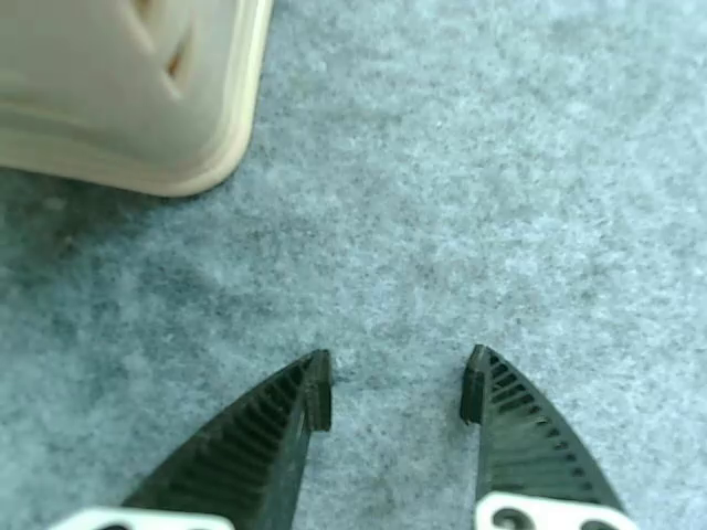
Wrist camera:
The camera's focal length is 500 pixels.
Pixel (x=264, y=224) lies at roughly 14 centimeters from the camera.
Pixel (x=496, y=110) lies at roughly 15 centimeters from the camera.
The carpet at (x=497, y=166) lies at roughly 14 centimeters from the camera.
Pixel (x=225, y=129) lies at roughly 13 centimeters from the camera.
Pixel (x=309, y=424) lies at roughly 11 centimeters from the camera.
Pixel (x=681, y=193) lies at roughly 15 centimeters from the camera.
